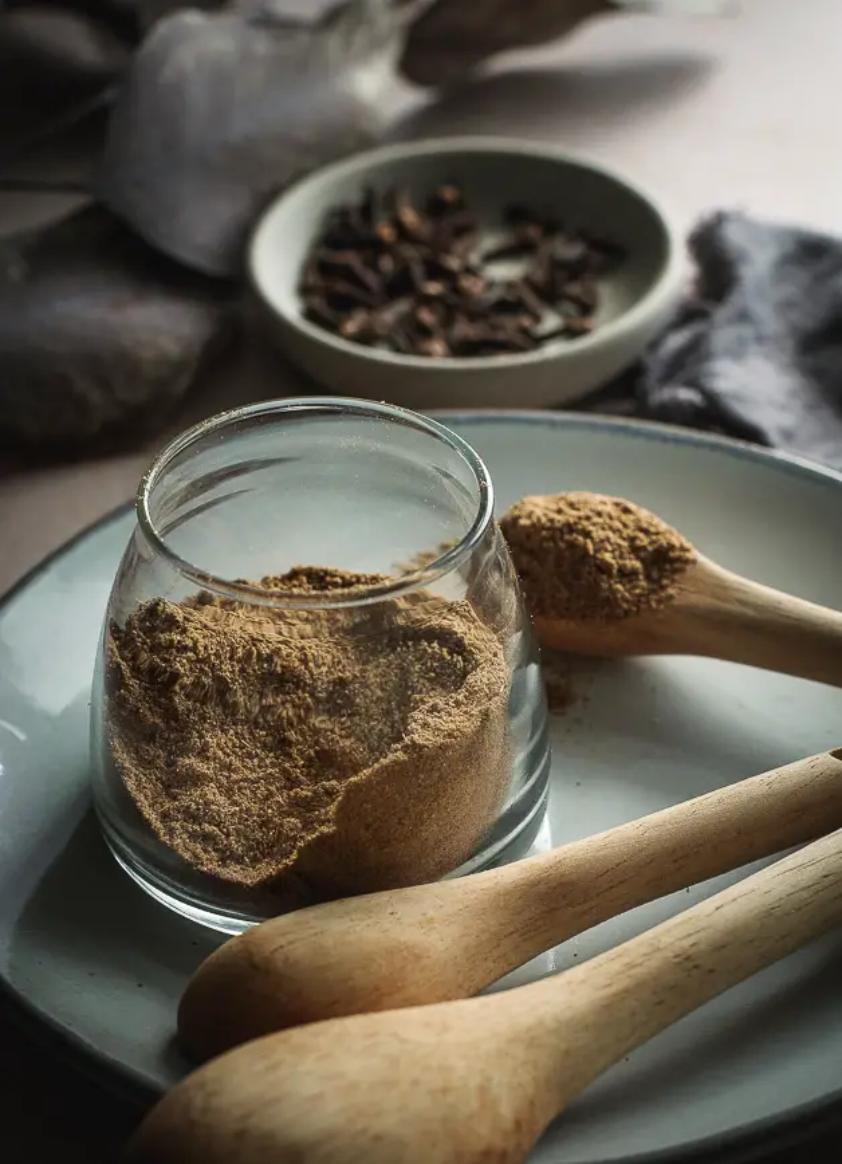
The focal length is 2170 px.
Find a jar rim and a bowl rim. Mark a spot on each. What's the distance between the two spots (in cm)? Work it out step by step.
Jar rim: pixel (321, 597), depth ≈ 32.0 cm
Bowl rim: pixel (475, 364), depth ≈ 47.4 cm
Gap in the image plane ≈ 5.7 cm
Depth gap = 47.4 - 32.0 = 15.4 cm
Distance = √(gap in the image plane² + depth gap²) = √(5.7² + 15.4²) = 16.4 cm
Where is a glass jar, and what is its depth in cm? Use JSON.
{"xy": [317, 668], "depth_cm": 32.9}
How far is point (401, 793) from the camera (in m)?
0.330
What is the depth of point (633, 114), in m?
0.643
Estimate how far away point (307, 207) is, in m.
0.549
